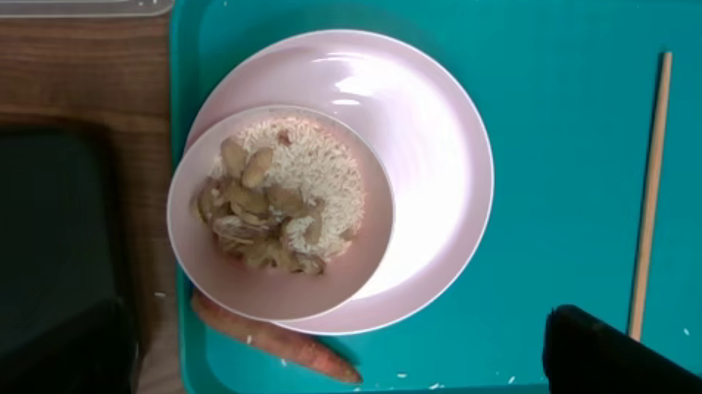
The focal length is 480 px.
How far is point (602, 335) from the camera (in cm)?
7.8
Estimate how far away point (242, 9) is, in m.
0.279
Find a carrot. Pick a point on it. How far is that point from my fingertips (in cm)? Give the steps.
Where the fingertips would meet: at (337, 323), depth: about 9.5 cm
Carrot: at (289, 344), depth: about 29.8 cm
Ahead = object depth - fingertip depth = 29.8 - 9.5 = 20.3 cm
Right of the fingertips: about -3.2 cm
Down from the fingertips: about 8.6 cm
Total distance = sqrt(ahead^2 + right^2 + down^2) = sqrt(20.3^2 + (-3.2)^2 + 8.6^2) = 22.3 cm
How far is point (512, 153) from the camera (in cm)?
31.2
